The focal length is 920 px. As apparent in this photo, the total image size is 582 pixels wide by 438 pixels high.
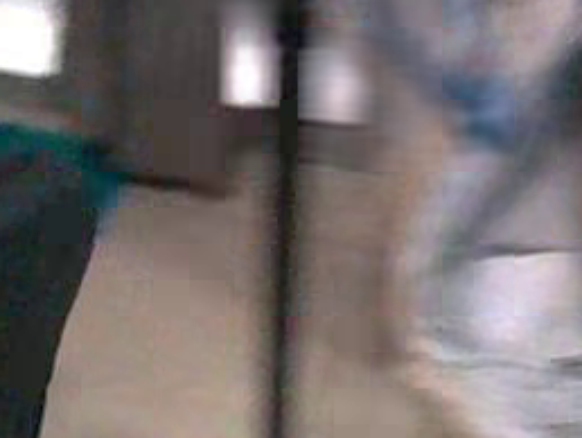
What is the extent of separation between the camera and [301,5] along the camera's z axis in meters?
0.421

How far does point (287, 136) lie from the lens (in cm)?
45.3

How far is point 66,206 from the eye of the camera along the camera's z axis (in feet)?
0.301

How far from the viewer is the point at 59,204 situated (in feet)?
0.296
